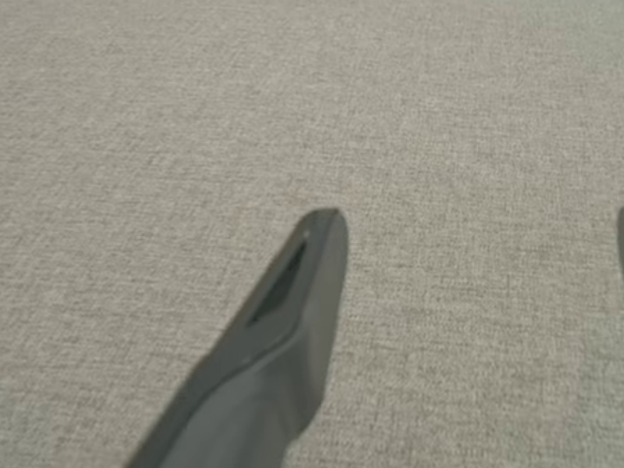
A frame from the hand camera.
Which one's further back, the point at (28, 297) or the point at (93, 32)?
Answer: The point at (93, 32).
depth from camera for the point at (587, 102)
Answer: Approx. 255 mm.
How far is the point at (563, 150) from me, looking through this camera?
Answer: Approx. 233 mm.
Give the depth of the point at (349, 179) relative to the camera.
Answer: Approx. 235 mm.
